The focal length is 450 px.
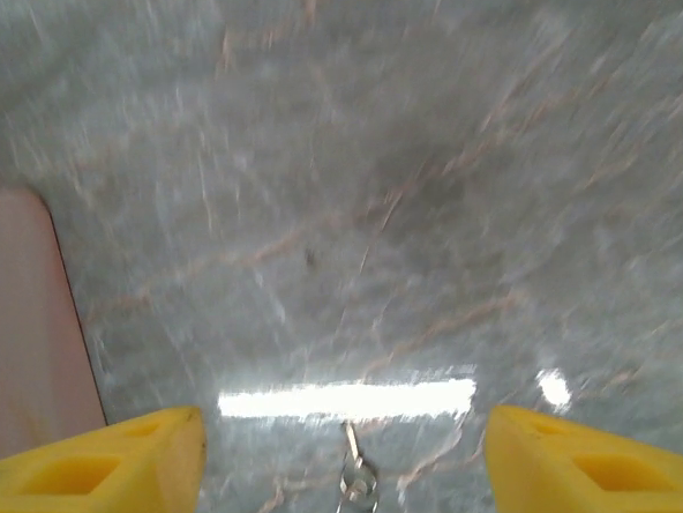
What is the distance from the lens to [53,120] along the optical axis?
0.165 meters

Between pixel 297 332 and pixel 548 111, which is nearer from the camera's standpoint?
pixel 548 111

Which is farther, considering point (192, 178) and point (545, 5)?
point (192, 178)

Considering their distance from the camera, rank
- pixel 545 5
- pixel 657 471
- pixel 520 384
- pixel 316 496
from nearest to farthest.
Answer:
pixel 657 471 < pixel 545 5 < pixel 520 384 < pixel 316 496

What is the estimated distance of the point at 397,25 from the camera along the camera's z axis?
0.460 feet

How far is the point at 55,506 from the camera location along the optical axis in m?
0.059

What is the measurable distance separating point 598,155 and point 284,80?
0.102 metres

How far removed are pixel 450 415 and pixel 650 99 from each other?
118 millimetres

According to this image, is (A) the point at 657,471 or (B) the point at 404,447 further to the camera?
(B) the point at 404,447

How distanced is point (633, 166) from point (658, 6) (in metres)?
0.045

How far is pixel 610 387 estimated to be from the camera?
14.8 cm

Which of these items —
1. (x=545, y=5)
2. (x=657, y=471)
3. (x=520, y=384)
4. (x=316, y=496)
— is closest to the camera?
(x=657, y=471)

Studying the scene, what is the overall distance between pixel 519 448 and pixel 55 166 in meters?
0.178

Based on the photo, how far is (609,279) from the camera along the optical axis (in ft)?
0.467

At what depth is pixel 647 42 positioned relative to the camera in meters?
0.130

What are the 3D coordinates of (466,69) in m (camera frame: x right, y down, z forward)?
(0.039, -0.058, 0.139)

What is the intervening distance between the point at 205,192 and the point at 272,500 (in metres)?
0.122

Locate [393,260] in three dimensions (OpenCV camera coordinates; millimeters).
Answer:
(18, 1, 153)

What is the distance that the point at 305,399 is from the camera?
6.57 inches

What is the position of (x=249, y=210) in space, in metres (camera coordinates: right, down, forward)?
(-0.032, -0.016, 0.158)

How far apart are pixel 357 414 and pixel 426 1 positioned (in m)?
0.140

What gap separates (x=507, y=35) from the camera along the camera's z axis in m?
0.135

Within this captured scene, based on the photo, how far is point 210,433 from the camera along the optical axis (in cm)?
17.6
